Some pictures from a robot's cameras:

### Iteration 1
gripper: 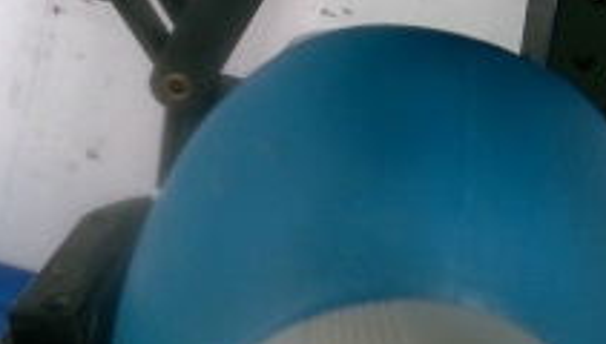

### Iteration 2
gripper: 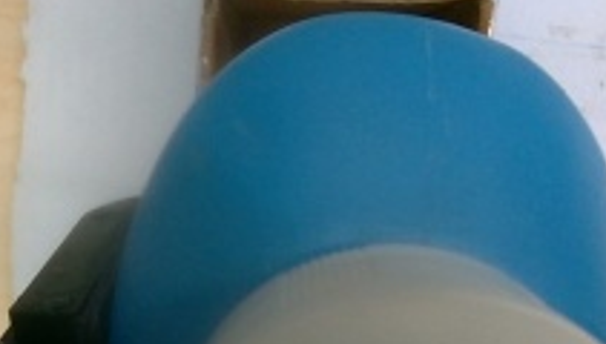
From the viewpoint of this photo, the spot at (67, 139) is 38.1 cm away.
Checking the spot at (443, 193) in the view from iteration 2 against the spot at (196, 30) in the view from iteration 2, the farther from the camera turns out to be the spot at (196, 30) in the view from iteration 2.
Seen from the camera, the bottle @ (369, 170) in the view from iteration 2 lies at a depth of 7.6 cm.
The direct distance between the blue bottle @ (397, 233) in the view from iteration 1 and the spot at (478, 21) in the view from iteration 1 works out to 28.6 cm.
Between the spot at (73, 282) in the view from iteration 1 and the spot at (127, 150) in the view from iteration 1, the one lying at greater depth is the spot at (127, 150) in the view from iteration 1.
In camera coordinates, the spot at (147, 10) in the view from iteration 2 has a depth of 37.3 cm.
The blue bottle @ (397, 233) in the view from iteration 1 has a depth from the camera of 6.4 cm.
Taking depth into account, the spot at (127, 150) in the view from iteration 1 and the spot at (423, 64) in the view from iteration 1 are 27.8 cm apart.
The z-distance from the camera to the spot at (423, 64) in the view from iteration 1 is 7.5 cm.
